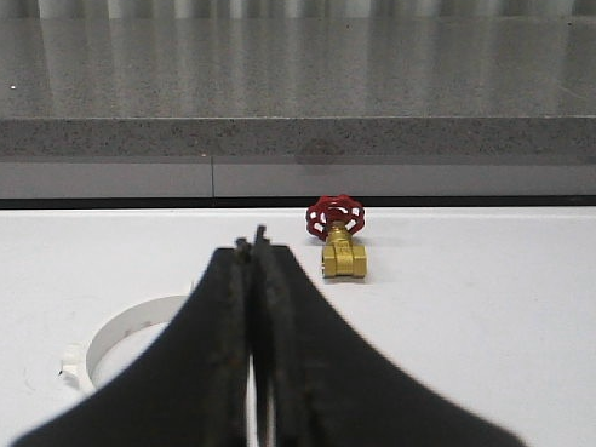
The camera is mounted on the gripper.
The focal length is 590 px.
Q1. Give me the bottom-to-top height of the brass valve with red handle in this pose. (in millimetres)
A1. 42

